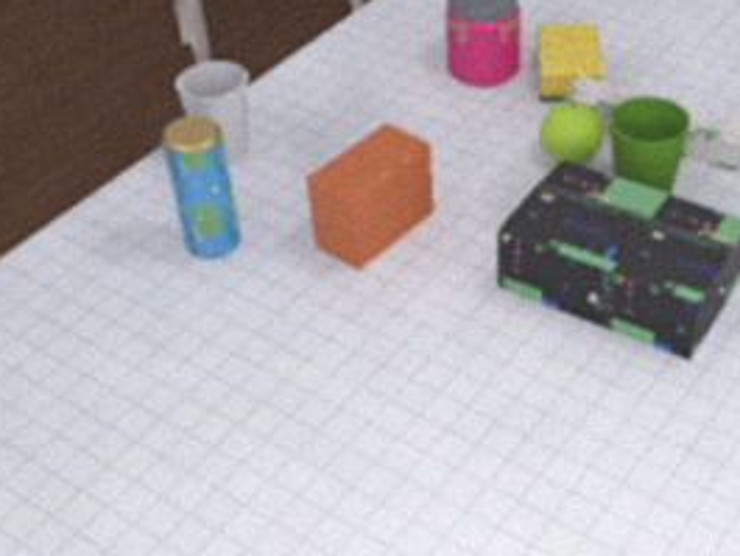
**need distance the cup near (222, 110) to the spot at (598, 507)
Roughly is fine. Write numbers in words.**
Fifty-six centimetres

**Is distance camera to the jar near (481, 32) smaller than 300 centimetres?**
Yes

**Which would the camera see as farther away: the spot at (610, 303) or the cup near (222, 110)?**
The cup near (222, 110)

**Estimate how far the jar near (481, 32) lies from the box near (370, 194) in the physical scene. Roughly is fine. Write numbers in words.**
Thirty centimetres

**Give me the depth of the spot at (598, 507). Roughly is fine. Write numbers in words.**
Ninety-four centimetres

